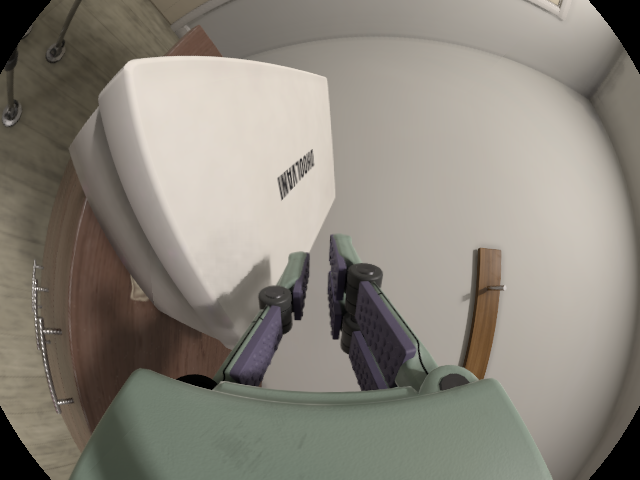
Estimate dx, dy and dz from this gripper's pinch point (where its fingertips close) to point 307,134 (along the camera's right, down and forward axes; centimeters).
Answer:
(-1.4, -15.0, 11.2)

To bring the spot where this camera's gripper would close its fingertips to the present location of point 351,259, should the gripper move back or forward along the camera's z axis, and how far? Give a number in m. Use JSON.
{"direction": "back", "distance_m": 0.029}

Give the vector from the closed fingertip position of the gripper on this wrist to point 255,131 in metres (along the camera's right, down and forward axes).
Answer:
(-0.047, -0.102, 0.012)

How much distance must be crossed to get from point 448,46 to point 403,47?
0.253m

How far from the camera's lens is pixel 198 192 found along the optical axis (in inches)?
3.94

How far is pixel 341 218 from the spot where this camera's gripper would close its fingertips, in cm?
44.1

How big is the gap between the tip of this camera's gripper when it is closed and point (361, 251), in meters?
0.413

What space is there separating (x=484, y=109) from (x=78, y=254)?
103.6 cm

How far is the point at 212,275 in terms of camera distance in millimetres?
117

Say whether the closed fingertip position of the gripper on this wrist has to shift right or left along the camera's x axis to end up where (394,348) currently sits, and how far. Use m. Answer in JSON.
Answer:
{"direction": "right", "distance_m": 0.021}

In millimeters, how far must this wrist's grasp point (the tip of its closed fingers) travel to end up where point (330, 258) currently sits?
13

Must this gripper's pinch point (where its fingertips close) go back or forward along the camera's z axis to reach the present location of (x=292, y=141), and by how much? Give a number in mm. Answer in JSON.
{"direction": "forward", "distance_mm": 75}

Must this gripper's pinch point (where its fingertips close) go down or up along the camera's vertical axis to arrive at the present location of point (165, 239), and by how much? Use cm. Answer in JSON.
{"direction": "up", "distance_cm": 2.3}

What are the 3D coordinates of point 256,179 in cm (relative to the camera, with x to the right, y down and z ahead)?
(-4.7, -4.5, 15.3)

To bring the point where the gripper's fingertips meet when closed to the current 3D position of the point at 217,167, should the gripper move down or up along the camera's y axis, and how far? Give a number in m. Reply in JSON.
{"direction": "up", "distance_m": 0.064}

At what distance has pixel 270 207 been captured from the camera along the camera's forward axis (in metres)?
0.179

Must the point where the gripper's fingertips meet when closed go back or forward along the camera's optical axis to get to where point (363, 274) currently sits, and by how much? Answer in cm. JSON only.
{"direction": "back", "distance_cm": 4.4}

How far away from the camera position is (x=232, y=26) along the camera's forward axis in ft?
2.263

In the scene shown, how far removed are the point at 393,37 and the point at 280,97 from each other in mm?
1104

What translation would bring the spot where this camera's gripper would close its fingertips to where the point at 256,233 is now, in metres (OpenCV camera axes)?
(-0.048, -0.027, 0.034)
